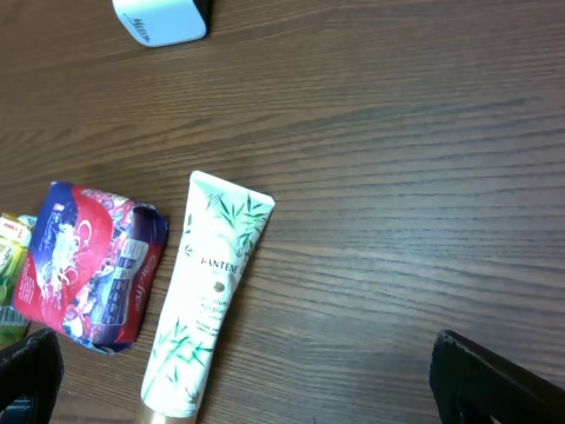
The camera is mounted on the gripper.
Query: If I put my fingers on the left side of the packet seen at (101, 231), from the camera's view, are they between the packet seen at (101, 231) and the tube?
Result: no
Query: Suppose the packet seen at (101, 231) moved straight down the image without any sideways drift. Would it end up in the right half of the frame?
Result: no
